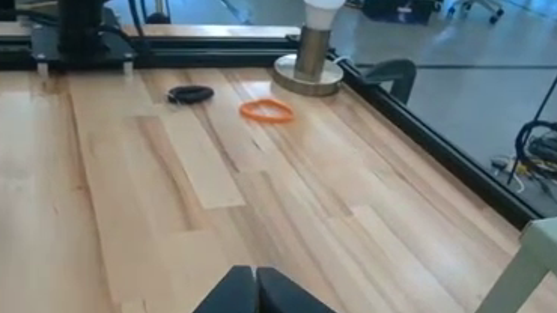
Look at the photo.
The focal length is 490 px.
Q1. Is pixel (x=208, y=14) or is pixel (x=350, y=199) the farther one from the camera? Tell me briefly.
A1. Between pixel (x=208, y=14) and pixel (x=350, y=199), the one lying at greater depth is pixel (x=208, y=14).

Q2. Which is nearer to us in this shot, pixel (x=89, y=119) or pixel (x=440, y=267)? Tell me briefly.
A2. Of pixel (x=89, y=119) and pixel (x=440, y=267), the one in front from the camera's view is pixel (x=440, y=267).

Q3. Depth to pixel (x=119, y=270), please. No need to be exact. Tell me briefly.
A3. The estimated depth of pixel (x=119, y=270) from the camera is 34 cm.

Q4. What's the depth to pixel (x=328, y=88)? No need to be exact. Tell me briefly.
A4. From the viewpoint of this photo, pixel (x=328, y=88) is 69 cm away.

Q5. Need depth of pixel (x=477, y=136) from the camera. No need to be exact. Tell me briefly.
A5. Seen from the camera, pixel (x=477, y=136) lies at a depth of 274 cm.

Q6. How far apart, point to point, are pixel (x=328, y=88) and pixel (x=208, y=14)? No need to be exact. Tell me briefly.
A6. Going straight from pixel (x=328, y=88) to pixel (x=208, y=14) covers 278 cm.

